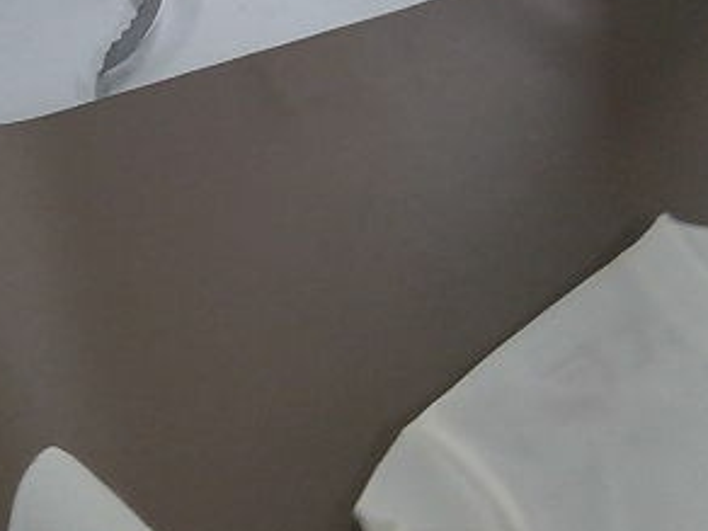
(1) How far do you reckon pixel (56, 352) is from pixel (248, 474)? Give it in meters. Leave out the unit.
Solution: 0.093
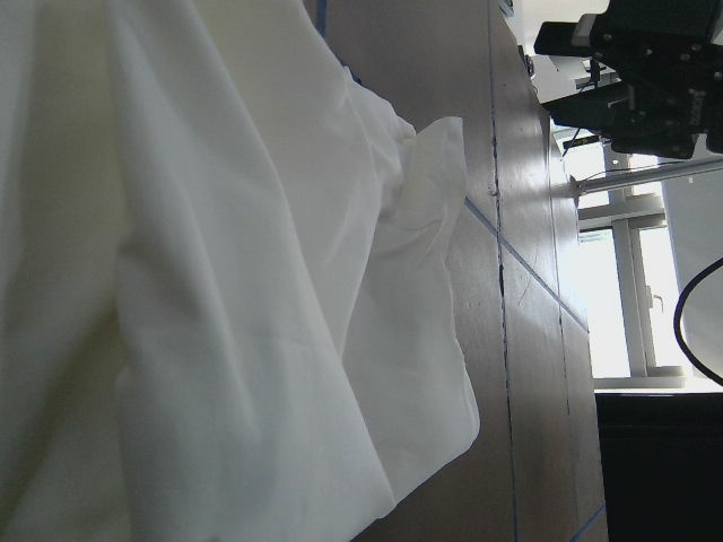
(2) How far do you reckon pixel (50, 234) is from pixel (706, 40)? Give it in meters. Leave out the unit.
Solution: 0.358
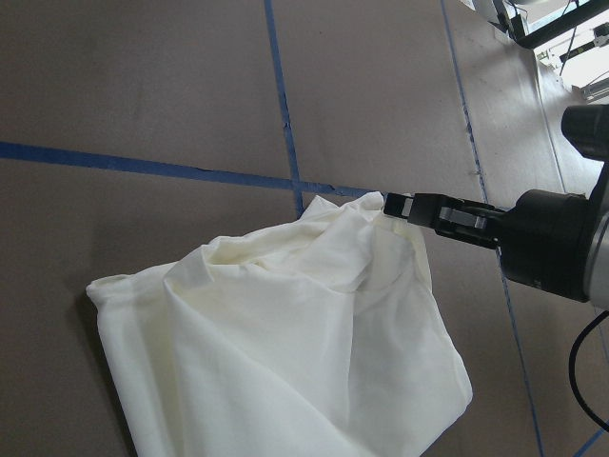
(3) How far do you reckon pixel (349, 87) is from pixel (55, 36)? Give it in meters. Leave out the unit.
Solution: 0.309
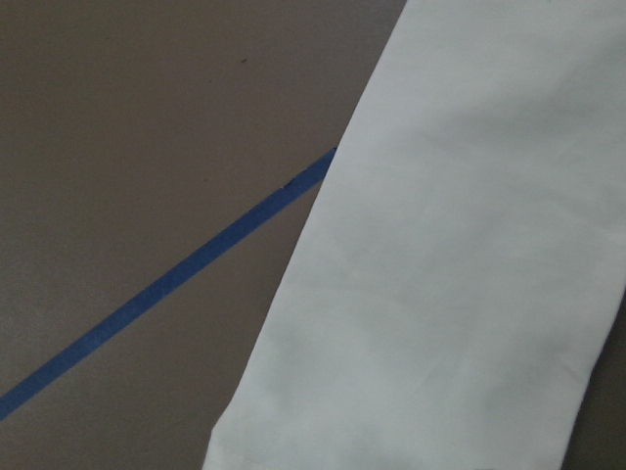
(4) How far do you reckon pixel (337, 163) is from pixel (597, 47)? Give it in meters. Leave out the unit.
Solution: 0.121
